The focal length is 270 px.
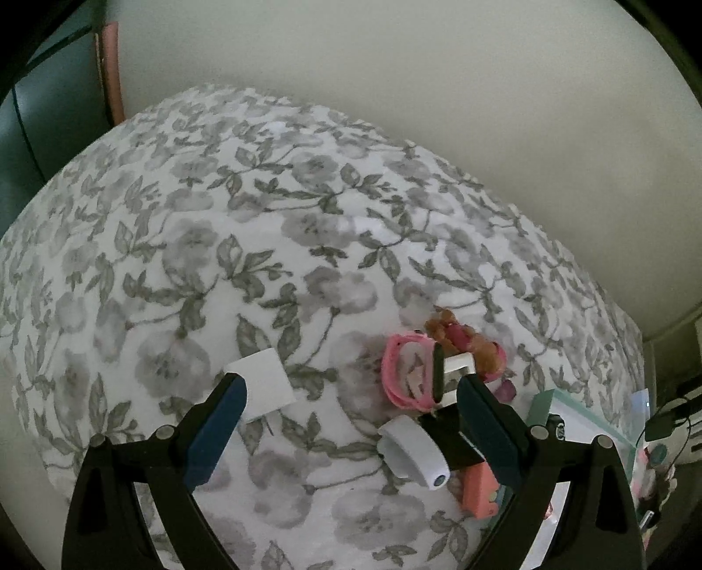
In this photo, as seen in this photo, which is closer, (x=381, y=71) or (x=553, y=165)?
(x=553, y=165)

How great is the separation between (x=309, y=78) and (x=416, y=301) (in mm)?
485

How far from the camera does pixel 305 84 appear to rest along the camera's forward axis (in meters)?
0.405

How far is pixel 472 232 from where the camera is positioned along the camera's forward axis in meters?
0.314

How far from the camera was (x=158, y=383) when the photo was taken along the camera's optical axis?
16.7cm

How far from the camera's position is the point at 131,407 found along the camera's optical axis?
0.151m

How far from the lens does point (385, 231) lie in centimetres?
27.9

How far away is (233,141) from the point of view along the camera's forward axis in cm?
31.9

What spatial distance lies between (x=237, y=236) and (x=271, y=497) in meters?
0.225

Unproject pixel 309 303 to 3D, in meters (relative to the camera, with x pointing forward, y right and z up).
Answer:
(0.227, -0.035, -0.002)

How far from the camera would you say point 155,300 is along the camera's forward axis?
0.644 feet

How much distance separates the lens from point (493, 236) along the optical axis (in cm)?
32.1

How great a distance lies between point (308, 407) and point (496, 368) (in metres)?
0.152

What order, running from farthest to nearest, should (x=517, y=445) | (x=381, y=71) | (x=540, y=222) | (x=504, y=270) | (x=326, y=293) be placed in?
1. (x=540, y=222)
2. (x=381, y=71)
3. (x=504, y=270)
4. (x=326, y=293)
5. (x=517, y=445)

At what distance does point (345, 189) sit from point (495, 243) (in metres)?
0.206

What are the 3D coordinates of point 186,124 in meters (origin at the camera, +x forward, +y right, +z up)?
(0.333, -0.288, 0.312)

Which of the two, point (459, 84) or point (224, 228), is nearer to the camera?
point (224, 228)

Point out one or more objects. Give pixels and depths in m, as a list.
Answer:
- plain cream wall (438, 88): 0.322 m
- white square card (265, 384): 0.166 m
- black-and-white clip (452, 373): 0.194 m
- bedspread (219, 210): 0.254 m
